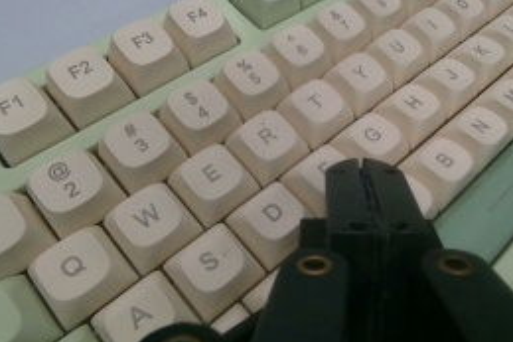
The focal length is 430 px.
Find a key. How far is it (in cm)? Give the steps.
Pixel: (24, 123)
Edge pixels: (3, 83), (39, 151)
Size in the image = √((39 - 3)² + (151 - 83)²) = 77 px
Physical size ≈ 1.9 cm
Depth = focal length × physical size / size in the image = 430 × 1.9 / 77 = 10.6 cm
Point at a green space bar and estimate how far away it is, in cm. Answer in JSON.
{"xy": [482, 220], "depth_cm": 11.4}
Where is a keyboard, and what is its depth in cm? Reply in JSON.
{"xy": [464, 58], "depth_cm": 14.7}
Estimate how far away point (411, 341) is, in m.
0.074
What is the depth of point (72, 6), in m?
0.187
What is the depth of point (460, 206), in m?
0.116
